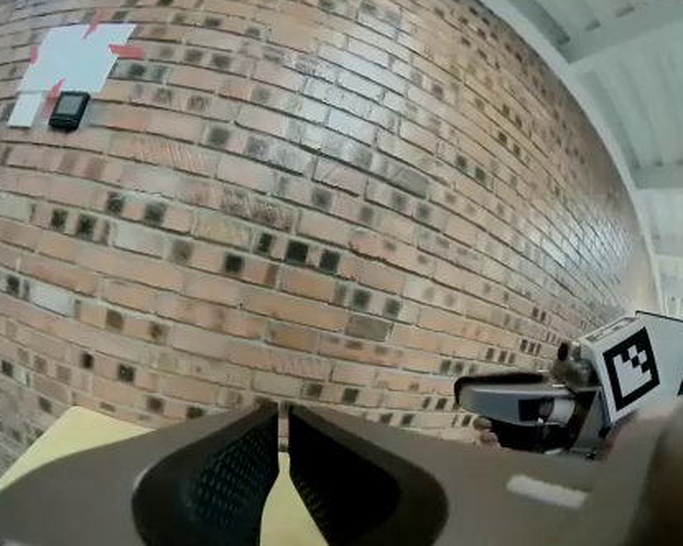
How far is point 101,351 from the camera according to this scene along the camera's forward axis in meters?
0.363

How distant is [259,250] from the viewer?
0.483 metres

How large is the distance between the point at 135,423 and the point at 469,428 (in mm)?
1063

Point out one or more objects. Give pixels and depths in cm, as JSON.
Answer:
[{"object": "table", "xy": [79, 434], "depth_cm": 27.2}]

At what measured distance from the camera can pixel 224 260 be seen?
0.458m

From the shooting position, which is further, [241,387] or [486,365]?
[486,365]

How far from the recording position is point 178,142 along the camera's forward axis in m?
0.402

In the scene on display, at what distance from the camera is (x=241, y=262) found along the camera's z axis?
471 mm

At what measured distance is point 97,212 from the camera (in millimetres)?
348

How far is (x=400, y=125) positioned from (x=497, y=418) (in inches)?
24.45

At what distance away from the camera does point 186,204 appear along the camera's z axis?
0.421 m

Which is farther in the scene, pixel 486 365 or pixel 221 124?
pixel 486 365

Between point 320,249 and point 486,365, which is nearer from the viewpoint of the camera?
point 320,249

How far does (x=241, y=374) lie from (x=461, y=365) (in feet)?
2.107

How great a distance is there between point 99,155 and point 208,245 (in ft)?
1.048

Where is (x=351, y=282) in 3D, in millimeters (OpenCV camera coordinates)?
(23, 20, 565)

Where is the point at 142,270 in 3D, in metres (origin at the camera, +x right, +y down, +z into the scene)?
(-0.394, -0.011, 0.395)

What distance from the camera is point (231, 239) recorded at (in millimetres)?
460
